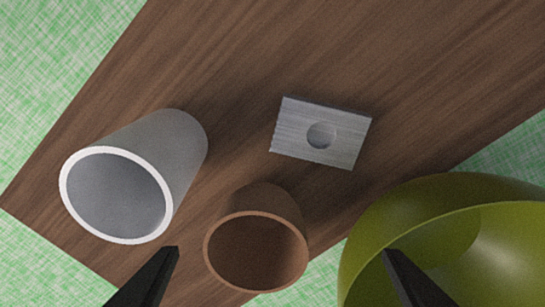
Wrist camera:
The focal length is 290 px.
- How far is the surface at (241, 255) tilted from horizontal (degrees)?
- 82 deg
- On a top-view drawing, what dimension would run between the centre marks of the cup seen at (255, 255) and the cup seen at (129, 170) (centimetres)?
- 8.8 cm
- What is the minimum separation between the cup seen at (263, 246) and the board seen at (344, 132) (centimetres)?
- 2.5 cm
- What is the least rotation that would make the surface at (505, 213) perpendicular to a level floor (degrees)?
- 40 deg
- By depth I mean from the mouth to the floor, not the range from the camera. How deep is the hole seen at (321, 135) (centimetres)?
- 0.7 cm
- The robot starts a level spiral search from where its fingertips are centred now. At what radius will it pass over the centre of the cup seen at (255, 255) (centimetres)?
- 5.6 cm
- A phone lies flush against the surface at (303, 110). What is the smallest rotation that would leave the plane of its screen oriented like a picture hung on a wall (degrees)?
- 90 deg
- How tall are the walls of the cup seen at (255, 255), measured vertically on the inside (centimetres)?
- 5.5 cm
